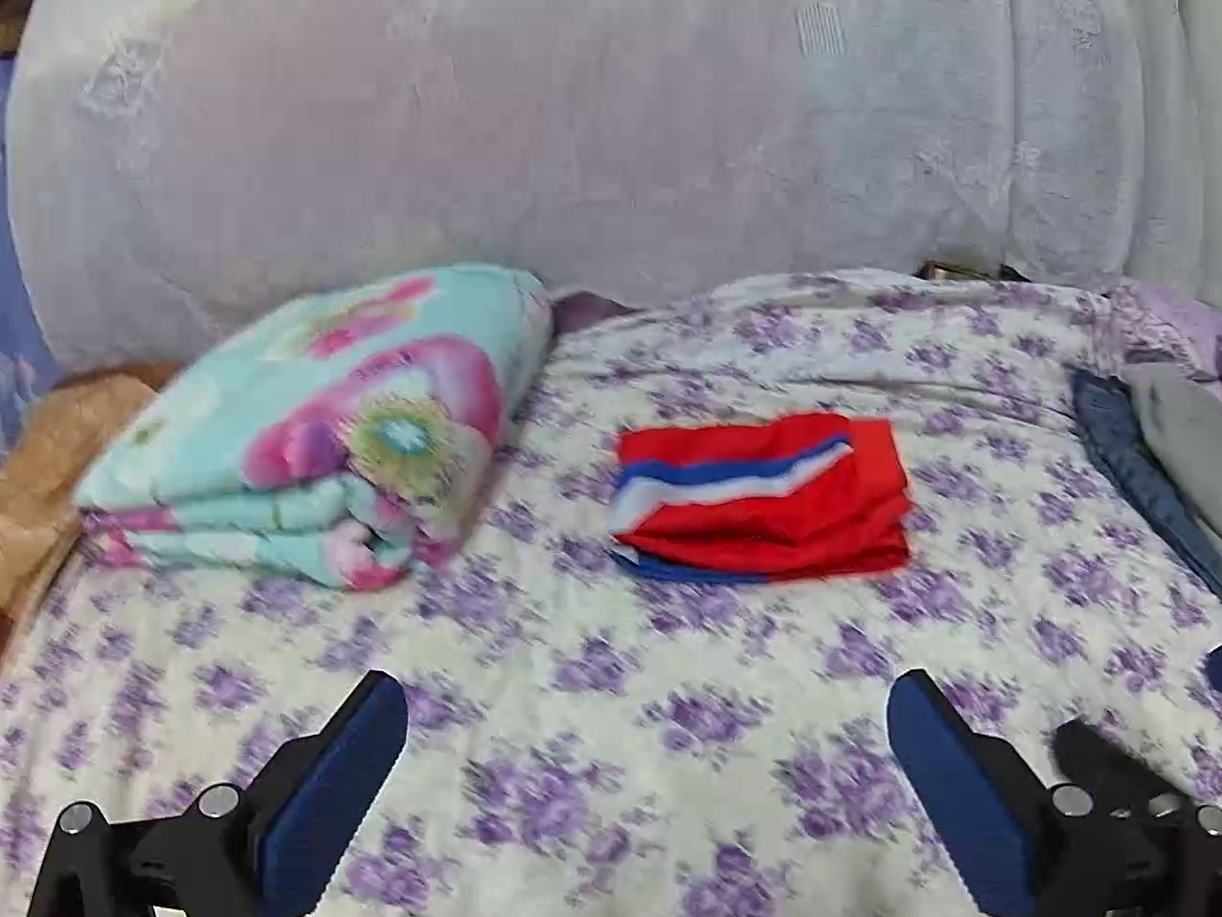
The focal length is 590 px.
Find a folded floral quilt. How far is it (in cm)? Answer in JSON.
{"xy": [317, 451], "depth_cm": 35.8}
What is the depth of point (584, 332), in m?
0.70
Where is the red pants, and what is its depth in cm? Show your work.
Position in the image: (762, 499)
Edges: (611, 510), (908, 488)
Size in the image = sqrt((908 - 611)^2 + (510 - 488)^2) = 298 px
True size: about 21.3 cm
Distance = focal length * true size / size in the image = 590 * 21.3 / 298 = 42.2 cm
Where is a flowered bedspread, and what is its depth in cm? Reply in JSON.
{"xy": [652, 844], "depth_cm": 25.0}
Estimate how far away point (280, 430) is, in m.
0.37
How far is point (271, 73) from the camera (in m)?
0.45
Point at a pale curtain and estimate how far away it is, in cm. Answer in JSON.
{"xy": [604, 106], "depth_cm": 55.2}
